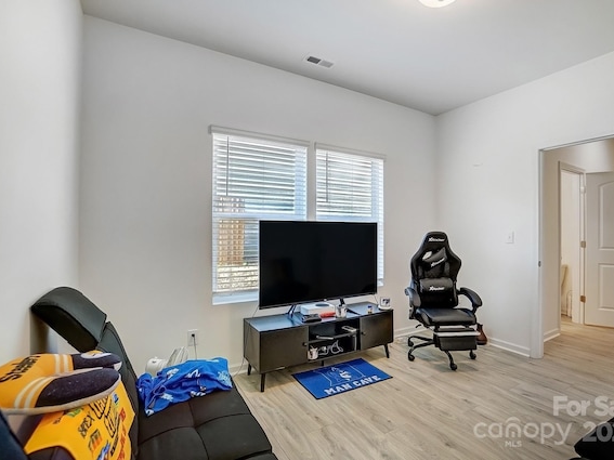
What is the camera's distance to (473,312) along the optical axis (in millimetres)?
3101

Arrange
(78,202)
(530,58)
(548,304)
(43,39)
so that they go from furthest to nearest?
(548,304), (530,58), (78,202), (43,39)

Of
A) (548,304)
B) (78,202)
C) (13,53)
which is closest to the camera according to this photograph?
(13,53)

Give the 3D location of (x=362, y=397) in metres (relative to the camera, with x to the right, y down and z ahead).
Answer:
(0.44, 1.34, 2.45)

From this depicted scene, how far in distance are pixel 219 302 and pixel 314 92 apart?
2.36 meters

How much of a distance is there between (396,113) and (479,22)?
1618 mm

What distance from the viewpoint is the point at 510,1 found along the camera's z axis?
2.10 metres

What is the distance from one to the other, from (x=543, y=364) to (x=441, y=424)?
1759 mm

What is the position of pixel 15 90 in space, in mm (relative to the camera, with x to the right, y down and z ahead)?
(-1037, -498, 1139)

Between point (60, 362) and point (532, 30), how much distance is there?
3.63 metres

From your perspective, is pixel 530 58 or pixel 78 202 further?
pixel 530 58

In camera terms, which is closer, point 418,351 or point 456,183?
point 418,351

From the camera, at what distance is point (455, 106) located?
3983 millimetres

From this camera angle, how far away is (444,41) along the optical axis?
2590mm

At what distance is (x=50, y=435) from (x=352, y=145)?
3351 mm

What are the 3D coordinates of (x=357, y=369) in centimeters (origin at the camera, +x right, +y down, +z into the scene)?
(49, 134, 294)

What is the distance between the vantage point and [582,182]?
14.4 ft

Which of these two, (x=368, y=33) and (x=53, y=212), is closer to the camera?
(x=53, y=212)

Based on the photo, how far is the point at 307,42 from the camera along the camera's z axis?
8.68 feet

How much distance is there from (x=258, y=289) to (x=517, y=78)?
3.48m

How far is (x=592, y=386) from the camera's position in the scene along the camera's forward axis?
254 cm

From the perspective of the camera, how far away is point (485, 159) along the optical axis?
3.72m

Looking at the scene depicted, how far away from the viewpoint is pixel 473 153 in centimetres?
385
